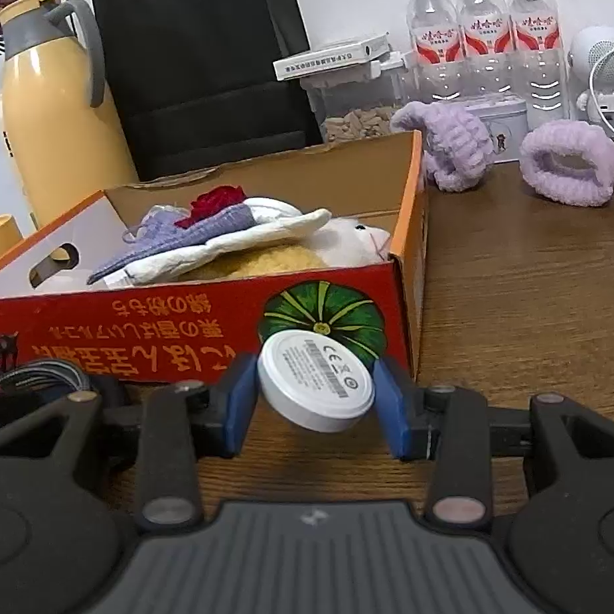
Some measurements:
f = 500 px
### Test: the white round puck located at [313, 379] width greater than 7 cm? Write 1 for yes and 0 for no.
0

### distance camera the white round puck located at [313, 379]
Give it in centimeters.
Roughly 12.7 cm.

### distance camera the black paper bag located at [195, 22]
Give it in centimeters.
Estimated at 53.6 cm.

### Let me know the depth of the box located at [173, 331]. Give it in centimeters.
I'd estimate 24.0 cm.

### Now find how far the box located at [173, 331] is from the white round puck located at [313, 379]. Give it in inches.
It comes to 5.3 in.

